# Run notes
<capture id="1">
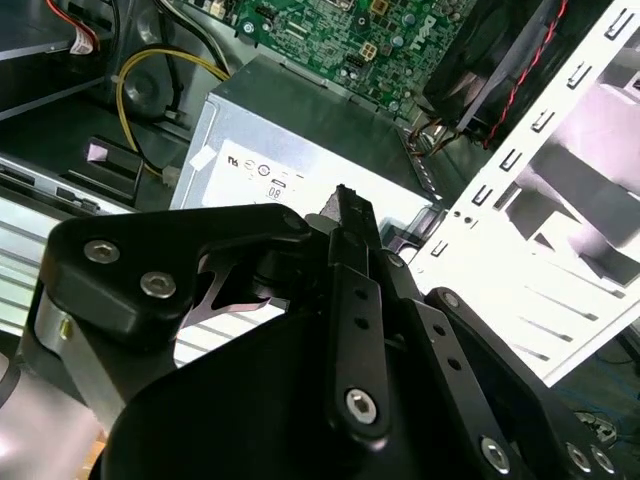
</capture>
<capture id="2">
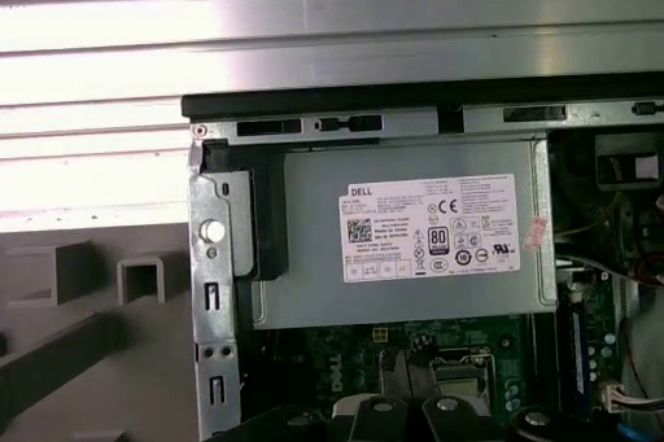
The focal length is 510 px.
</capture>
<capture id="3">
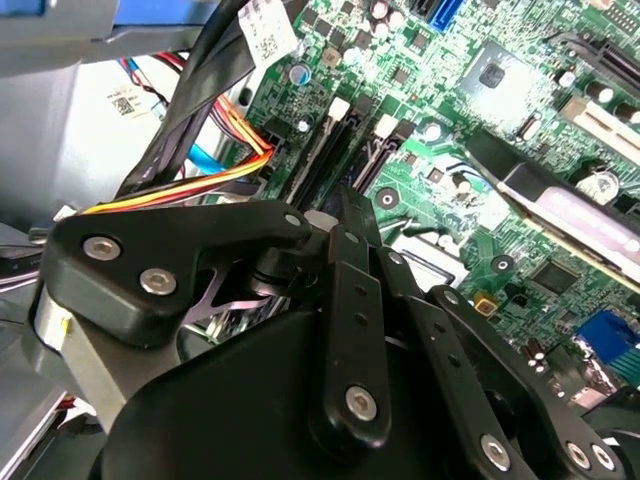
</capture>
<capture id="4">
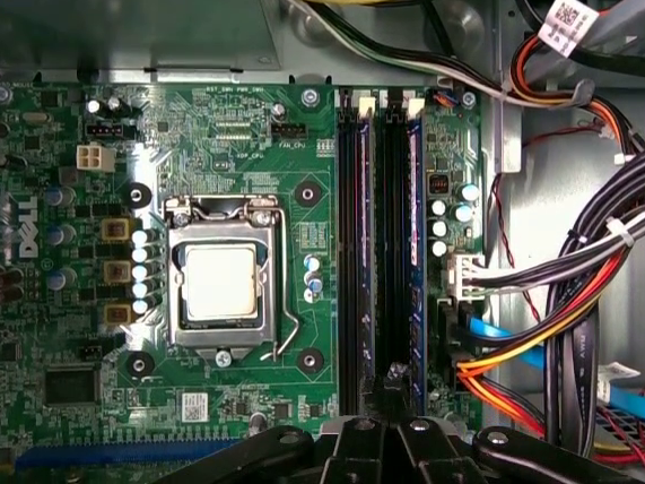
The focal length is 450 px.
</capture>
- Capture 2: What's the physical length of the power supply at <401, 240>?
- 0.110m, roughly.
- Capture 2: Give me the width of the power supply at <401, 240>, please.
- Close to 0.076m.
